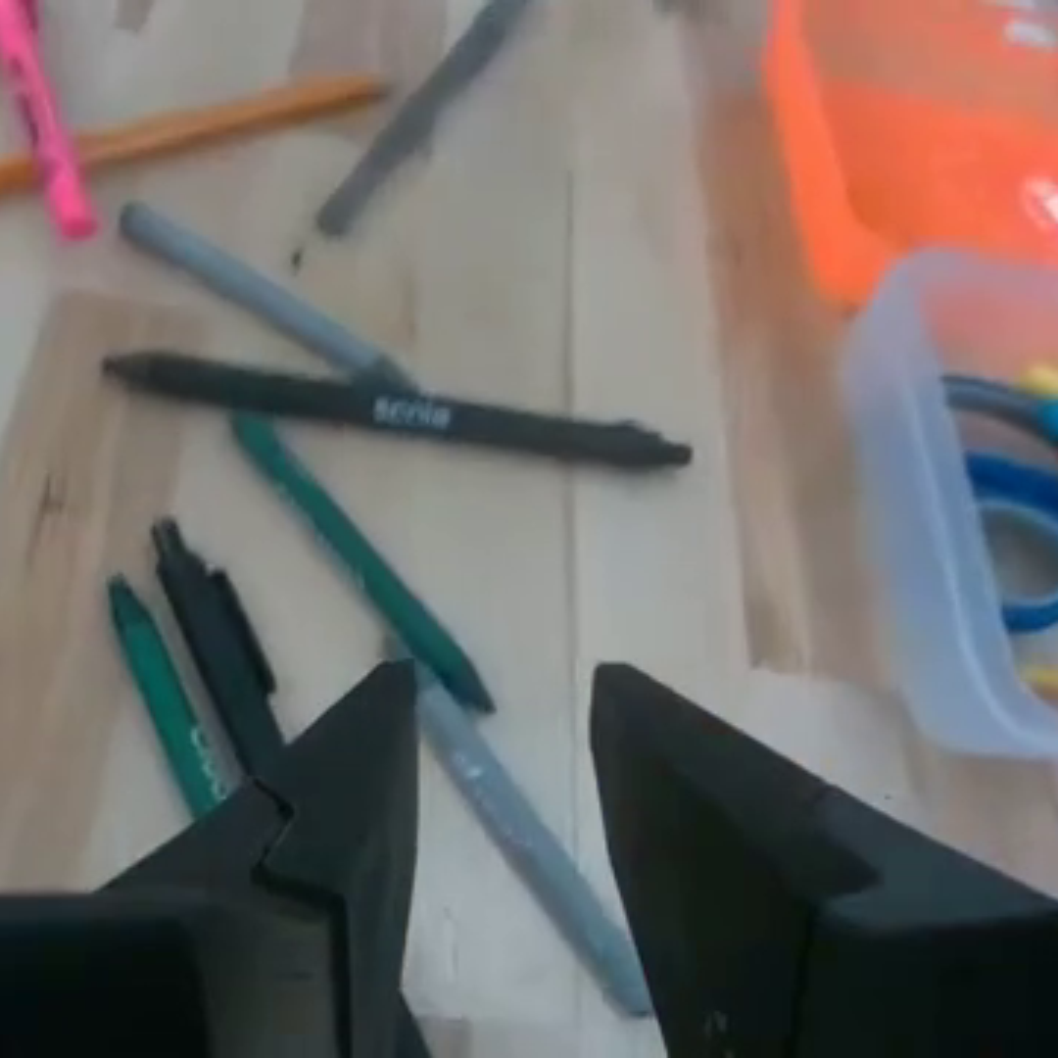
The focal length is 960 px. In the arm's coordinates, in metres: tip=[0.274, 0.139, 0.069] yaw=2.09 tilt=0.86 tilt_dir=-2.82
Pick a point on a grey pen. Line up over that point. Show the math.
Grey pen: pixel (501, 818)
Spot straight below the gripper: (367, 838)
Gap right in the image: about 0.028 m
Gap up in the image: about 0.006 m
Image right, in the arm's axes = (cos(yaw), sin(yaw)) = (cos(2.09), sin(2.09)) = (-0.496, 0.868)
Image up, in the arm's axes = (-sin(yaw), cos(yaw)) = (-0.868, -0.496)
Move = gap right * image right + gap up * image up = 0.028 * (-0.496, 0.868) + 0.006 * (-0.868, -0.496) = (-0.019, 0.021) m
Goal = tip + move = (0.274, 0.139) + (-0.019, 0.021) = (0.255, 0.160) m
Distance to move = sqrt((-0.019)^2 + 0.021^2) = 0.028 m
Lined up already (within 0.02 m)? 0.028 >= 0.02, so no
